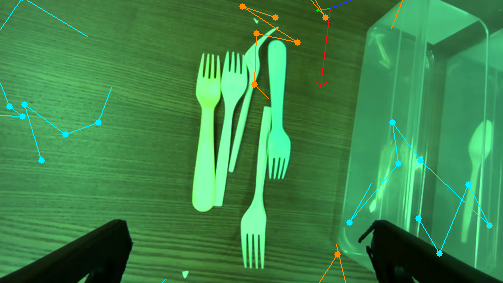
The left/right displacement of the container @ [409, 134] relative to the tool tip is 5.5 inches right.
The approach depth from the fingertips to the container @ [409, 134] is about 5.3 inches.
